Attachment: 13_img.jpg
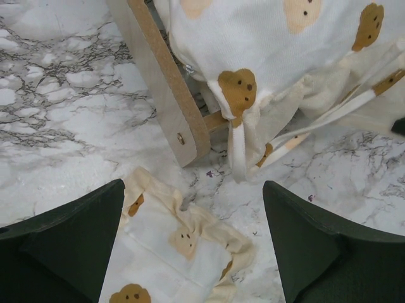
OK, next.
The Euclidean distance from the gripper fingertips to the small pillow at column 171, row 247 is 0.136 metres.
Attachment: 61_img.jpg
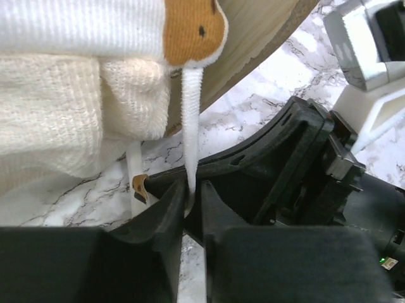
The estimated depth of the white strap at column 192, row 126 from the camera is 0.101 metres.
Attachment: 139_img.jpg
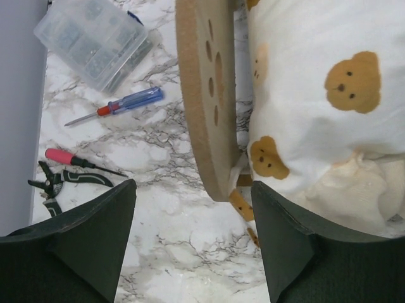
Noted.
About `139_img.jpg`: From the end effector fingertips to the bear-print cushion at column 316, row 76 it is 0.116 metres.
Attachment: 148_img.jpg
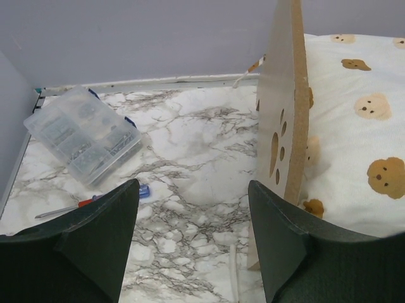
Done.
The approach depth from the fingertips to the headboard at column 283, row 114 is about 0.116 metres.
